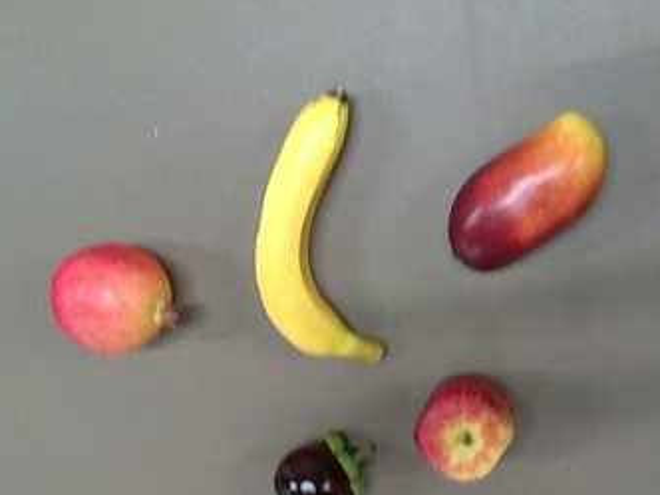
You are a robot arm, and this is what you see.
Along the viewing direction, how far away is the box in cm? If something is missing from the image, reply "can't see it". can't see it
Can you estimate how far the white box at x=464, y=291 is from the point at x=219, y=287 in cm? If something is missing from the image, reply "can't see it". can't see it
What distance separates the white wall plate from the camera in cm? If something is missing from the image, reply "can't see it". can't see it
